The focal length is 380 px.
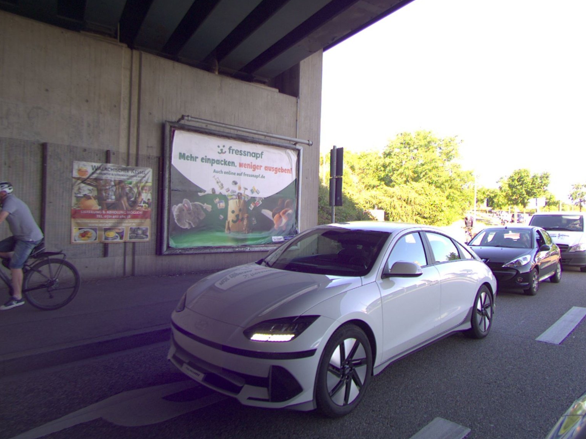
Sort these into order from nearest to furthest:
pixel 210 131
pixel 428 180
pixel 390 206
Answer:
1. pixel 210 131
2. pixel 390 206
3. pixel 428 180

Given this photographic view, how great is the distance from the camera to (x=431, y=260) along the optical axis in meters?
4.32

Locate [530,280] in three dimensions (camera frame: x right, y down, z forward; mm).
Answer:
(4749, 1171, 7801)

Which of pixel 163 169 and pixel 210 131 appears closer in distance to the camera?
pixel 163 169

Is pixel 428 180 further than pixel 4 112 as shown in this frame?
Yes

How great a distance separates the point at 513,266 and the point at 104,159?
8.42m

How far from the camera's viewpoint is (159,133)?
7945 millimetres

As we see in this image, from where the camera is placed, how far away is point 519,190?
49.9 m

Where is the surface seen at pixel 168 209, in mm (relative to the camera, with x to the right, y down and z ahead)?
(-2632, -210, 7972)

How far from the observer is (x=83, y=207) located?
7.04m

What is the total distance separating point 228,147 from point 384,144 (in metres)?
59.2

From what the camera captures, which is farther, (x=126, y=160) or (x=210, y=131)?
(x=210, y=131)

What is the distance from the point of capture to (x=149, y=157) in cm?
781

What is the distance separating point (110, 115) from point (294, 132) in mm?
4749

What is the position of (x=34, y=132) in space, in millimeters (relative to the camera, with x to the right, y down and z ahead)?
(-4502, -1457, 6480)

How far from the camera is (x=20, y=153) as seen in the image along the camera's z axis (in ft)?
20.9

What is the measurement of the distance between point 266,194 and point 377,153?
192ft

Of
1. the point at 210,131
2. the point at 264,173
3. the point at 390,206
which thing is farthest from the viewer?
the point at 390,206

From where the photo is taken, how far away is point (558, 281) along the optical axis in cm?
971

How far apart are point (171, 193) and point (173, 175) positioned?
39 cm

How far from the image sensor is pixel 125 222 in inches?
296

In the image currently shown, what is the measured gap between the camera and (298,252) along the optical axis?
167 inches

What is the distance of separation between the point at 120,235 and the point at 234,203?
106 inches
